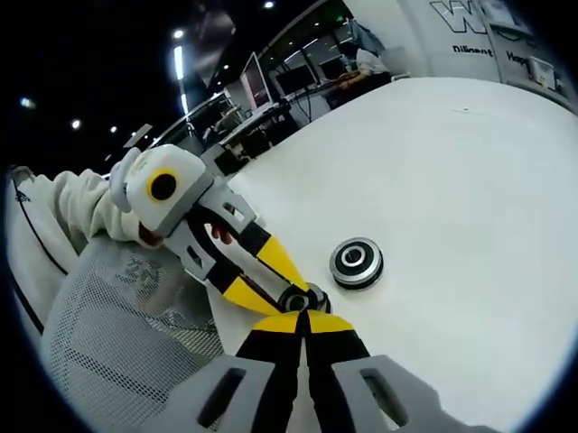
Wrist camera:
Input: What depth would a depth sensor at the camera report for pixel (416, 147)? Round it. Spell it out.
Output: twenty-three centimetres
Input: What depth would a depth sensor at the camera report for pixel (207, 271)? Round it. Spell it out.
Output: fourteen centimetres
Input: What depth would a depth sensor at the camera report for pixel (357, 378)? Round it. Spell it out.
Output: four centimetres
